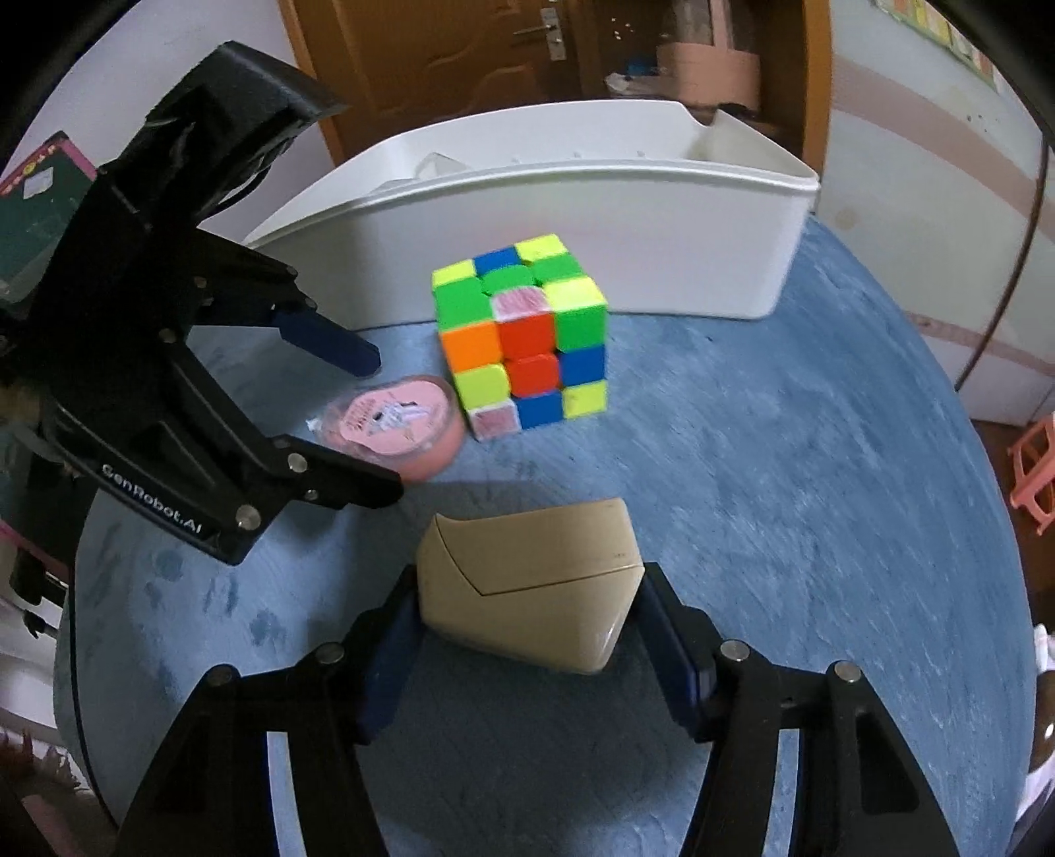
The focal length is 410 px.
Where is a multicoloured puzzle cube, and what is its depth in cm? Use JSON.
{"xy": [521, 320], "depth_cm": 11.9}
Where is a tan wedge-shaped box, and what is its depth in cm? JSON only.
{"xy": [540, 587], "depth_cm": 9.3}
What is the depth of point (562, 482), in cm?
14.3
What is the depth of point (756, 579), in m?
0.112
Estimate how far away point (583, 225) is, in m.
0.150
